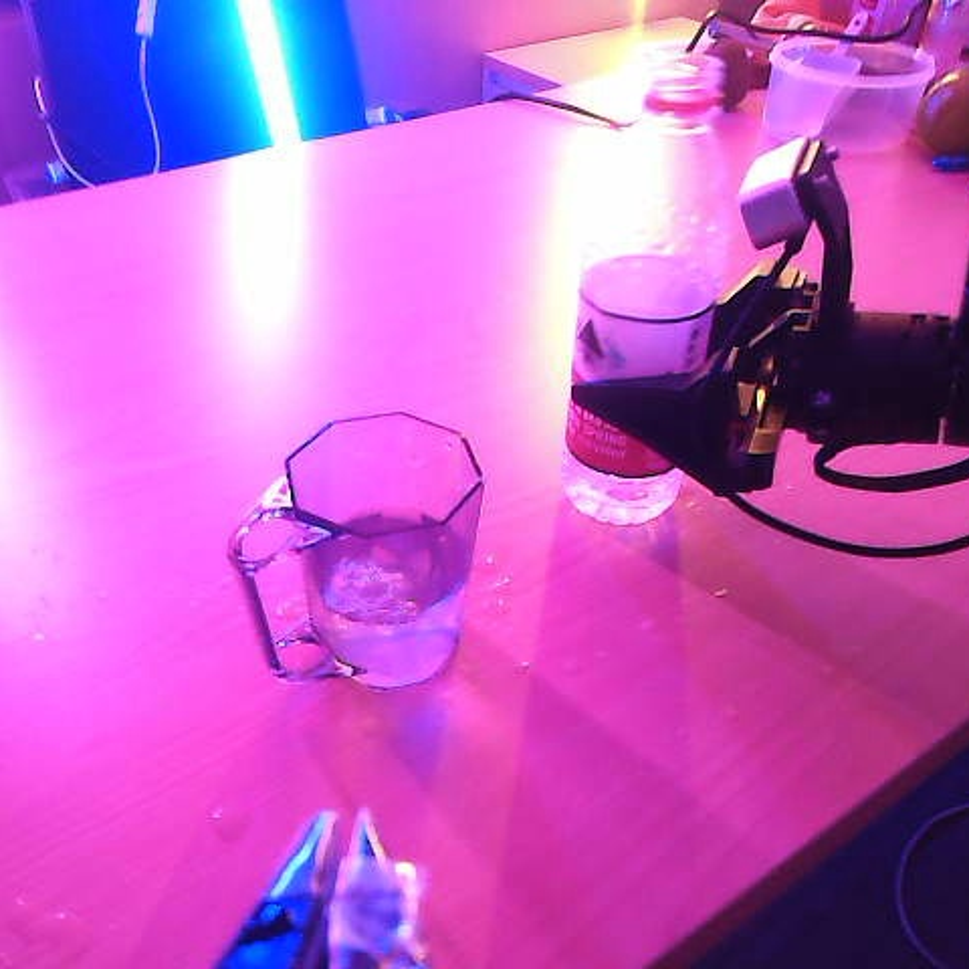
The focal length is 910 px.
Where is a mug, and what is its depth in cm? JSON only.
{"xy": [372, 548], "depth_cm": 35.5}
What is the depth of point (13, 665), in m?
0.426
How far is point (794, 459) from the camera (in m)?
0.545
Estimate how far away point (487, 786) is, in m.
0.376
